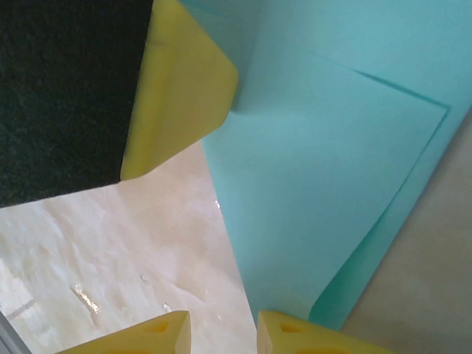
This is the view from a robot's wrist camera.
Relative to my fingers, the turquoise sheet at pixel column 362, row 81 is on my right.
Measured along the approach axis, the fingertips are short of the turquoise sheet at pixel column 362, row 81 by 0.012 metres.
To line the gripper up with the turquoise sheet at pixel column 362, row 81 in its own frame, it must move 0.063 metres up.
